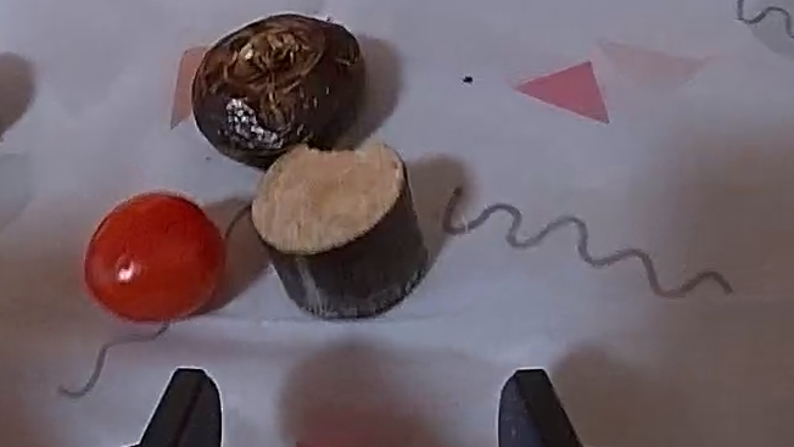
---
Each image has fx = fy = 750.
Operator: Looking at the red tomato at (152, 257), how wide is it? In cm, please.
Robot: Something like 3.2 cm.
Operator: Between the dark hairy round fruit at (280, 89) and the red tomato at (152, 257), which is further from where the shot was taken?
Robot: Farther: the dark hairy round fruit
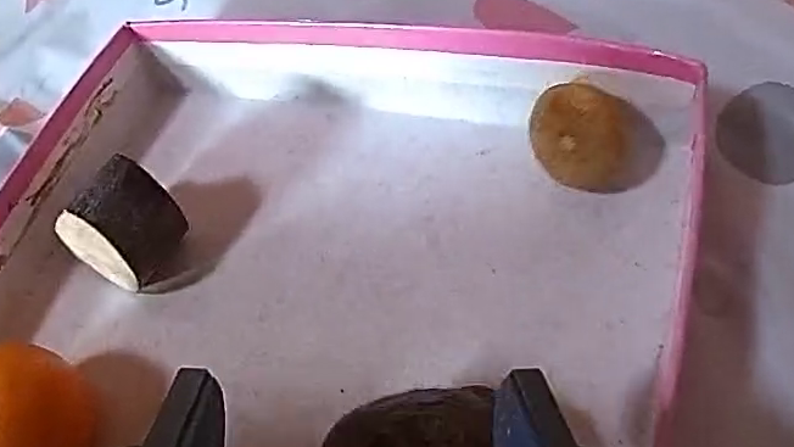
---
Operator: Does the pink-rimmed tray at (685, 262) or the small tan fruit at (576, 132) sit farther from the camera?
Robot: The small tan fruit, it's more distant.
